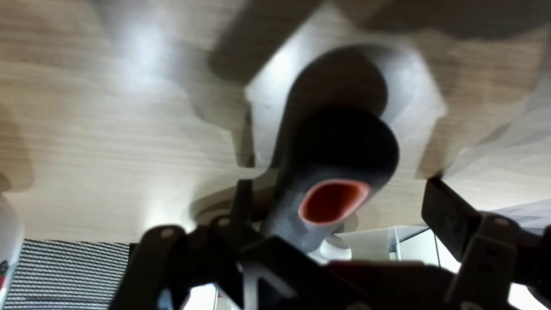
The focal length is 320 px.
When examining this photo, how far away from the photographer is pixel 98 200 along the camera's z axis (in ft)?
0.708

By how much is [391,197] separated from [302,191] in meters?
0.097

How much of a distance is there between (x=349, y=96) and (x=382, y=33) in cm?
2.5

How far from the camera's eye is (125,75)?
92 millimetres

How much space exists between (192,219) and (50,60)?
179 mm

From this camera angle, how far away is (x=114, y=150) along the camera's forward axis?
0.456 feet

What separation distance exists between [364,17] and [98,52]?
0.226 ft

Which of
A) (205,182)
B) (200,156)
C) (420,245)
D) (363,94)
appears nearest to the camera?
(363,94)

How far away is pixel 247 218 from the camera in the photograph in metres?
0.129

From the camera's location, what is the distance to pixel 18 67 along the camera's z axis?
0.091 m

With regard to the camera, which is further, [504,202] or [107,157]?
[504,202]

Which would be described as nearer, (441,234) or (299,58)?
(299,58)

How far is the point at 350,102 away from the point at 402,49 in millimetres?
24

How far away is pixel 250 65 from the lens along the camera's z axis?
0.086 meters

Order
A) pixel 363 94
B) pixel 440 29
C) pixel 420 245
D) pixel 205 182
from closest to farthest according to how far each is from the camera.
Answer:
pixel 440 29 < pixel 363 94 < pixel 205 182 < pixel 420 245

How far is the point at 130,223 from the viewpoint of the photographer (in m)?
0.282

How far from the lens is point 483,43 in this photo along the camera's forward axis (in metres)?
0.075

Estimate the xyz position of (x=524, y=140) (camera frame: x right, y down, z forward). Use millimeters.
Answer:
(91, -6, 117)

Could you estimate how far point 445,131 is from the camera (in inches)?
4.44

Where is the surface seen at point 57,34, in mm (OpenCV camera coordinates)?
(-56, -31, 80)

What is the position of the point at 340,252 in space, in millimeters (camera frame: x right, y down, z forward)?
(45, 69, 227)

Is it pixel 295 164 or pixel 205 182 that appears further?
pixel 205 182

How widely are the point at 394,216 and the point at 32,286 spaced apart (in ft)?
2.148
